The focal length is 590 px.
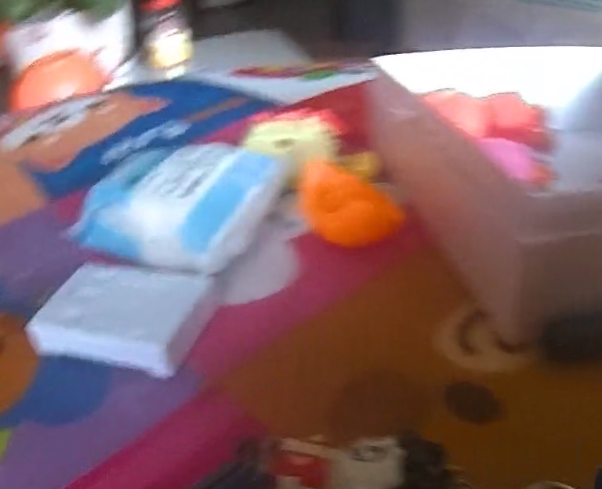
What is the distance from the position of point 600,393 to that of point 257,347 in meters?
0.14

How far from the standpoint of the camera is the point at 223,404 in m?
0.22

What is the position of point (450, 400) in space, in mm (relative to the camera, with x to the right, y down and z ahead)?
(54, 56, 203)

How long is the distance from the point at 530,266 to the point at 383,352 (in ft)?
0.22

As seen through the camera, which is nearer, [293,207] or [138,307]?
[138,307]

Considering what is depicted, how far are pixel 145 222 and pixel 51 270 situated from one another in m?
0.07

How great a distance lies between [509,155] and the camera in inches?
11.48

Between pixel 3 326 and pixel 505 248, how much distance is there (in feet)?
0.77

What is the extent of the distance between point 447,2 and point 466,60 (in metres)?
1.35

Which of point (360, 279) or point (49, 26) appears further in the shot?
point (49, 26)

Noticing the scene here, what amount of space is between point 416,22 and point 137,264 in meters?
1.70

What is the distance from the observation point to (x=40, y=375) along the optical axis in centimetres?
23.7

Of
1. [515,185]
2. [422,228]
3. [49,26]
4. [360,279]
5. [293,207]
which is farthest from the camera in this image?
[49,26]

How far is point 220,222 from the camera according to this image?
0.887ft

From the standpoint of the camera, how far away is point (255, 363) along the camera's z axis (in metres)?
0.23

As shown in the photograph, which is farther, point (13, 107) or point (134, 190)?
point (13, 107)

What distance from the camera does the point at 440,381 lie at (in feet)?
0.69

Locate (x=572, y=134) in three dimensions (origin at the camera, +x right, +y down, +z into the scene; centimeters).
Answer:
(18.9, -8.4, 38.2)

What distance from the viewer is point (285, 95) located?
468 mm

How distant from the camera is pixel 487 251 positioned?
225mm

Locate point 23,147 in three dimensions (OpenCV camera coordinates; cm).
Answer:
(-22.4, -8.2, 42.7)

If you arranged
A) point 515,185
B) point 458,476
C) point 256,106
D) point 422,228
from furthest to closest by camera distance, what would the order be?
point 256,106, point 422,228, point 515,185, point 458,476

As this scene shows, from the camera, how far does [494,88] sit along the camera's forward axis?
1.183 feet
